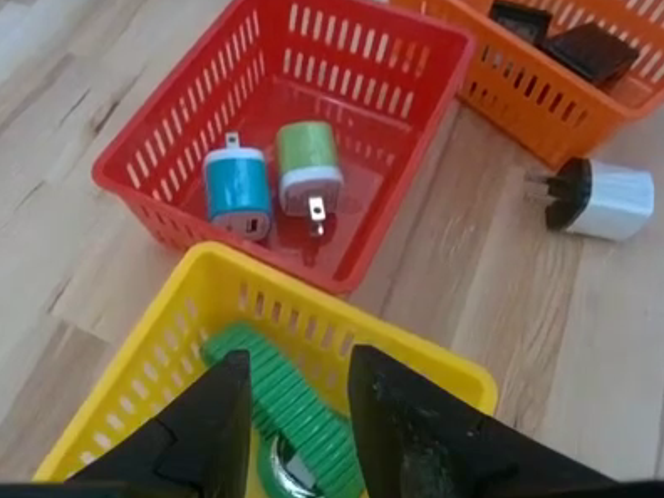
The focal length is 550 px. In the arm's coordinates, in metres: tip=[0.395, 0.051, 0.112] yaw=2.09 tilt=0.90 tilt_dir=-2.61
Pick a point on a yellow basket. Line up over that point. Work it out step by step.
Yellow basket: pixel (223, 289)
Where the gripper would land: (288, 483)
Gap right in the image ~ -0.023 m
Gap up in the image ~ 0.063 m
Image right, in the arm's axes = (cos(yaw), sin(yaw)) = (cos(2.09), sin(2.09)) = (-0.496, 0.868)
Image up, in the arm's axes = (-sin(yaw), cos(yaw)) = (-0.868, -0.496)
Move = gap right * image right + gap up * image up = -0.023 * (-0.496, 0.868) + 0.063 * (-0.868, -0.496) = (-0.043, -0.051) m
Target = tip + move = (0.395, 0.051) + (-0.043, -0.051) = (0.352, 0.000) m
Distance to move = sqrt((-0.043)**2 + (-0.051)**2) = 0.067 m
Lined up to begin with (within 0.02 m)? 0.067 >= 0.02, so no
